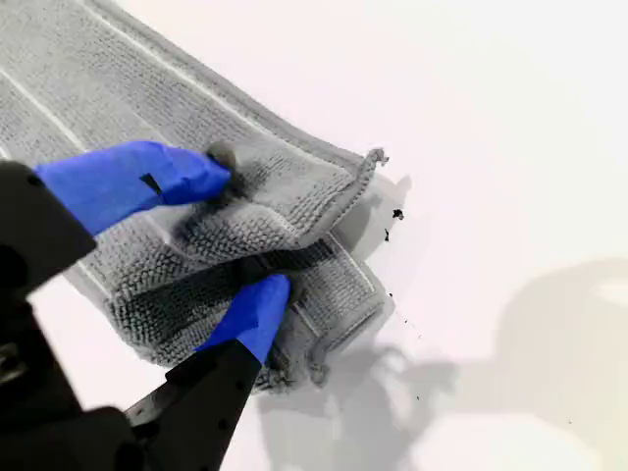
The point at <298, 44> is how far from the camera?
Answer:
16.5 centimetres.
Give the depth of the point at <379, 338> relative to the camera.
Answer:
16.1 centimetres.
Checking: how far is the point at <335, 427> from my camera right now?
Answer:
17.4 centimetres.
